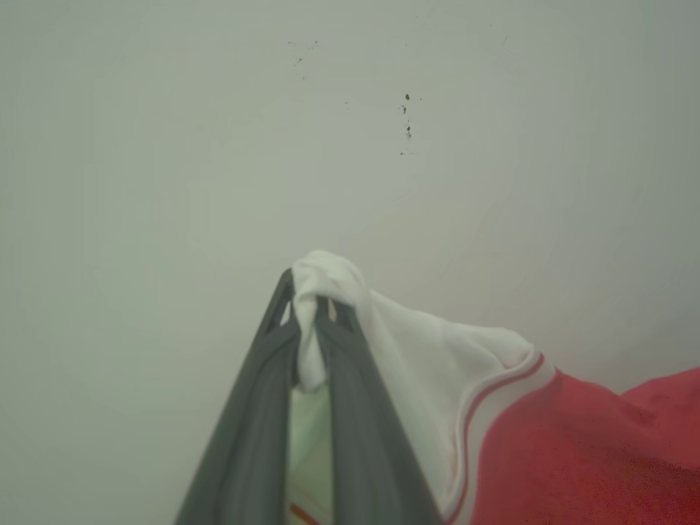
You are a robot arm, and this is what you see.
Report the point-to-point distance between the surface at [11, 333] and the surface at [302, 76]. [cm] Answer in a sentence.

My estimate is 33.2 centimetres.

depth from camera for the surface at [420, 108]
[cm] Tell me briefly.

Approximately 31.6 centimetres.

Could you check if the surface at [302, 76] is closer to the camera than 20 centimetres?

No

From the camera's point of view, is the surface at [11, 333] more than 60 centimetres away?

No

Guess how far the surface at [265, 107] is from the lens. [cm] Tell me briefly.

29.5 centimetres or so.

